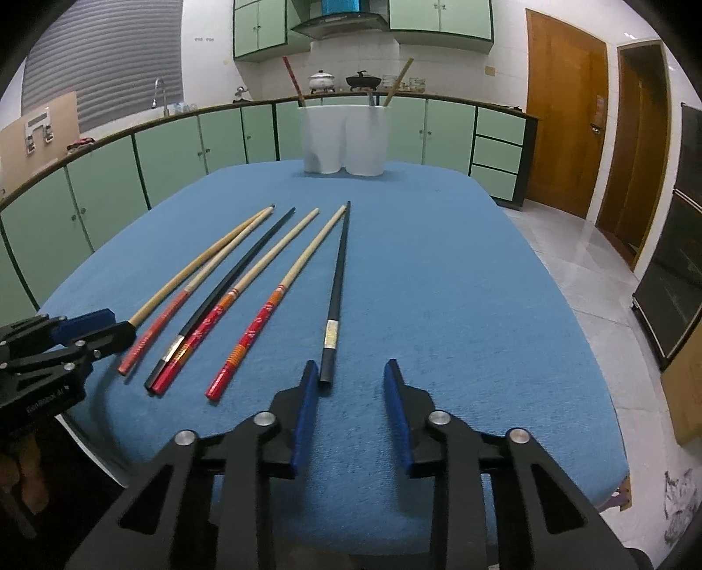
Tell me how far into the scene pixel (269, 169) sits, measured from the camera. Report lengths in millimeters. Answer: 478mm
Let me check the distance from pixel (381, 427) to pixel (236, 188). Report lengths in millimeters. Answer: 416mm
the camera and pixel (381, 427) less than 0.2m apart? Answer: yes
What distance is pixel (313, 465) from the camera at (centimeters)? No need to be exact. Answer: 9cm
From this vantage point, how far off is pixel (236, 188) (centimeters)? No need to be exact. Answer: 39cm
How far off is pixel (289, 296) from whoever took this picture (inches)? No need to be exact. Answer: 7in
